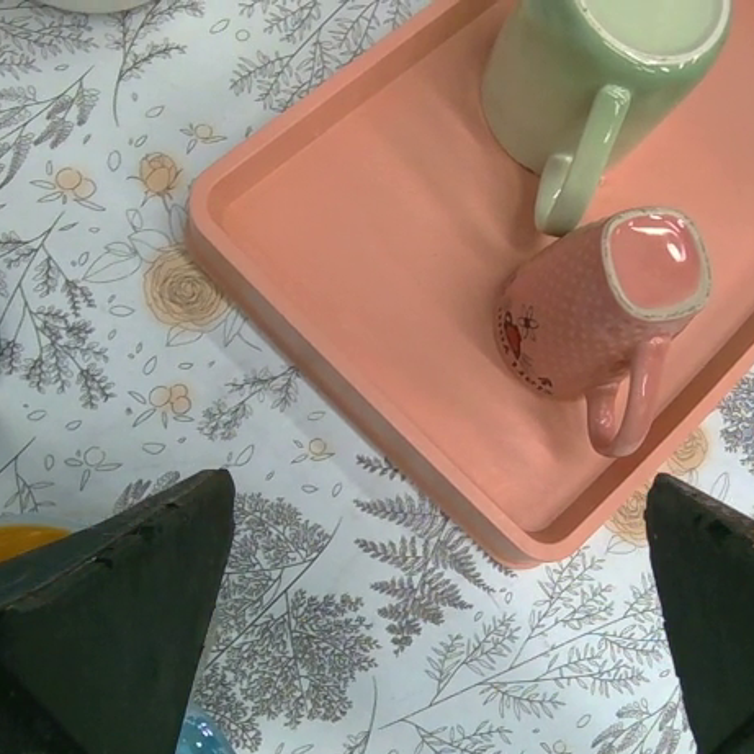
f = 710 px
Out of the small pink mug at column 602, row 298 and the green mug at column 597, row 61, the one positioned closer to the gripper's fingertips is the small pink mug.
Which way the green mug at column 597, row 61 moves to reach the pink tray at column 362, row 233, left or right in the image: left.
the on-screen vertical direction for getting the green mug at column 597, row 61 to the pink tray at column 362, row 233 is down
